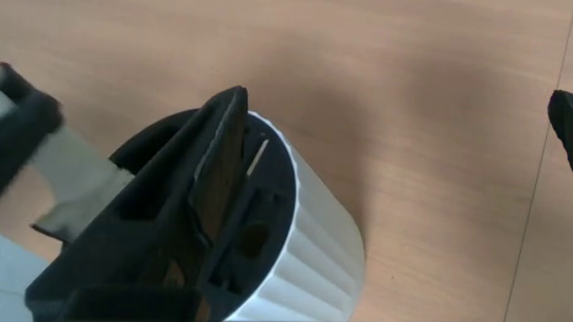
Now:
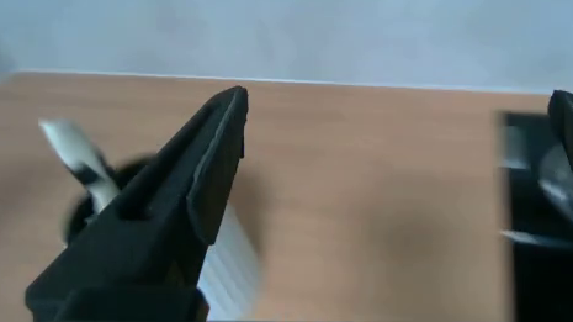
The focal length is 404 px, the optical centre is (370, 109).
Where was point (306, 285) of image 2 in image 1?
[442, 307]
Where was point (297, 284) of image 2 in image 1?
[429, 301]
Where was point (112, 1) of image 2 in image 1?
out of view
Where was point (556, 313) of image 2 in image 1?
out of view
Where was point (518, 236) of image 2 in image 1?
out of view
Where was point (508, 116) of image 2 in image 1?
out of view
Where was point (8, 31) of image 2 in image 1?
out of view
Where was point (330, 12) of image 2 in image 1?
out of view
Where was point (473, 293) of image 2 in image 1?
out of view
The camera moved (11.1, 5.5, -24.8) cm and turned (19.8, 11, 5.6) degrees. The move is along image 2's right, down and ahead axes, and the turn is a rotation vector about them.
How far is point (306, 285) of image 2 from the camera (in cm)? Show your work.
In image 1: (442, 307)
Lens distortion: small
Without the rotation = (442, 307) rotated by (-19.8, -11, -5.6) degrees = (404, 510)
Disparity in y = 510 - 285 = 225 px
Pixels from centre = 510 - 109 = 401 px
Depth = (focal length * move down - pixels from centre * move ahead) / disparity = (404 * 5.5 - 401 * (-24.8)) / 225 = (2222 - (-9944.8)) / 225 = 12166.8 / 225 = 54.1 cm
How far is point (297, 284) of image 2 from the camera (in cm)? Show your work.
In image 1: (429, 301)
Lens distortion: small
Without the rotation = (429, 301) rotated by (-19.8, -11, -5.6) degrees = (387, 505)
Disparity in y = 505 - 284 = 221 px
Pixels from centre = 505 - 109 = 396 px
Depth = (focal length * move down - pixels from centre * move ahead) / disparity = (404 * 5.5 - 396 * (-24.8)) / 221 = (2222 - (-9820.8)) / 221 = 12042.8 / 221 = 54.5 cm
